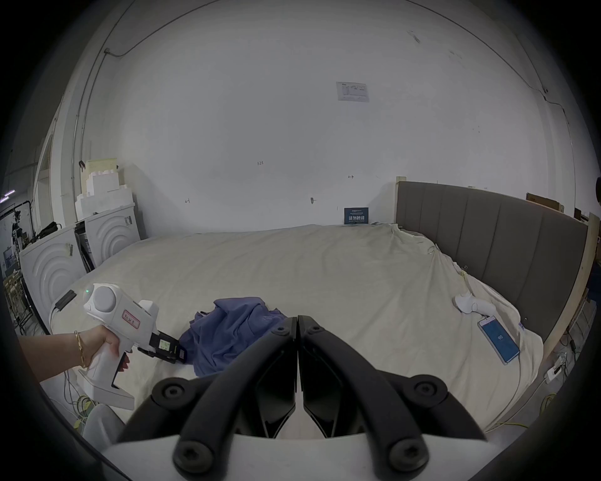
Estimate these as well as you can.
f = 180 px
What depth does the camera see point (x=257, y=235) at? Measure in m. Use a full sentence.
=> Point (x=257, y=235) is at a depth of 1.058 m.
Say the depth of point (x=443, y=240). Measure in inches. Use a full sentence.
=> Point (x=443, y=240) has a depth from the camera of 23.3 in.
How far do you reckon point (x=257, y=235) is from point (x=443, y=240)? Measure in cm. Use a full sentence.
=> The segment joining point (x=257, y=235) and point (x=443, y=240) has a length of 97.9 cm.
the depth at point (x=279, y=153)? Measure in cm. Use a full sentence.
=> Along the camera's viewing axis, point (x=279, y=153) is 109.6 cm out.
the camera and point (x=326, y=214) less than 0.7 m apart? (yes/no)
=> No
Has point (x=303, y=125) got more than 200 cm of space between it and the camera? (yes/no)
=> No
